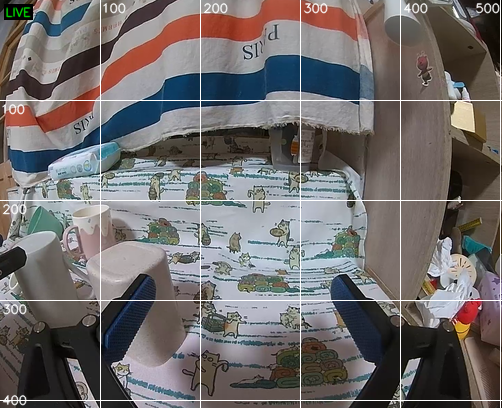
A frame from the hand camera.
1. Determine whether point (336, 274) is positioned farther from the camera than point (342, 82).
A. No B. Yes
B. Yes
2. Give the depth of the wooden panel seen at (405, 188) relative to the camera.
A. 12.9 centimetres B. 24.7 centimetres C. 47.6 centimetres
B. 24.7 centimetres
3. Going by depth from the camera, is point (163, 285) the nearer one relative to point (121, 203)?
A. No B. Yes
B. Yes
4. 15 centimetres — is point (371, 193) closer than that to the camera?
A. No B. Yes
A. No
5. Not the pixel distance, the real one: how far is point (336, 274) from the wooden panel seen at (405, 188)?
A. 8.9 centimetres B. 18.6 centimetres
B. 18.6 centimetres
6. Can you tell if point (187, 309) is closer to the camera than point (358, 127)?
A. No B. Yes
B. Yes
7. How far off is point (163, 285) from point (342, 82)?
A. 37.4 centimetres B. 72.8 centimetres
A. 37.4 centimetres
